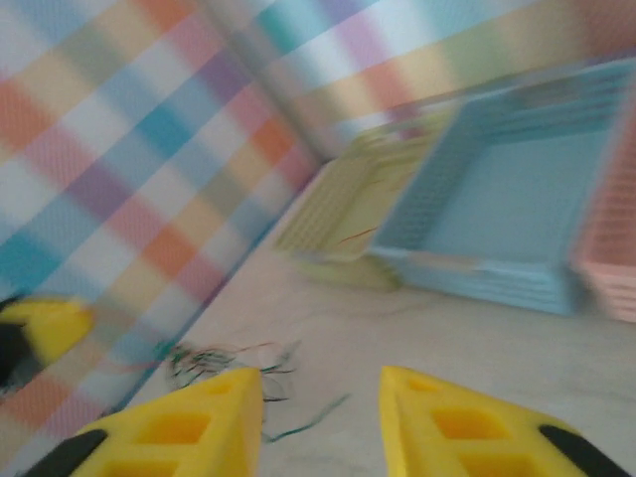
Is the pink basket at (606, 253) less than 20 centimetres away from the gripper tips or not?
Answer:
no
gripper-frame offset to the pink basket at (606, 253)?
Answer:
24.3 centimetres right, 8.1 centimetres down, 21.9 centimetres forward
